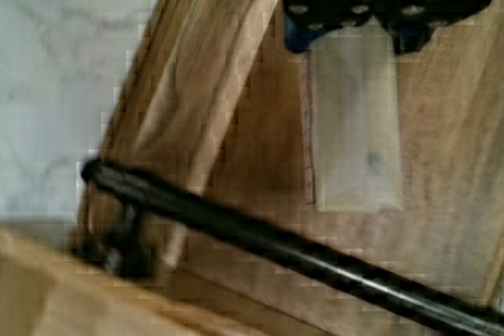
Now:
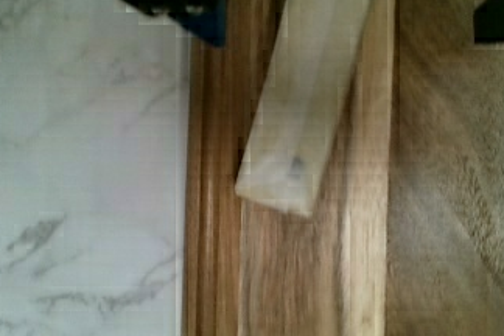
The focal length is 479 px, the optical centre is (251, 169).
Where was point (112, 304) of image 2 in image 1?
[106, 27]
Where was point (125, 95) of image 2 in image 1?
out of view
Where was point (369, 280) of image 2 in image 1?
[252, 43]
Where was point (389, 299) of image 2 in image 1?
[259, 55]
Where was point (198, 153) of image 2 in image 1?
out of view
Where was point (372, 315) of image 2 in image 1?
[247, 61]
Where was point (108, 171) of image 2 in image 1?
out of view
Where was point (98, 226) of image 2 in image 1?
out of view
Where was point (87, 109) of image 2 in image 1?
out of view
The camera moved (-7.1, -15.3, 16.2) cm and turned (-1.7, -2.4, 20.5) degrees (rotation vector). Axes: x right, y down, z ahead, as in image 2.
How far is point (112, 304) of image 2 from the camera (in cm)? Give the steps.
Match in image 1: (106, 27)
Lens distortion: small
With the camera's turn undone = (106, 27) rotated by (1.7, 2.4, -20.5) degrees = (84, 70)
Disparity in y = 70 − 304 = -234 px
Pixels from centre = 70 − 169 = -99 px
Depth = (focal length × move down − pixels from centre × move ahead) ÷ disparity = (479 × (-15.3) − (-99) × 16.2) ÷ (-234) = (-7328.7 − (-1603.8)) ÷ (-234) = -5724.9 ÷ (-234) = 24.5 cm
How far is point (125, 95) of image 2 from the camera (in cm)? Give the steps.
Match in image 1: out of view, so can't triangulate
Estimated depth ≈ 24.5 cm
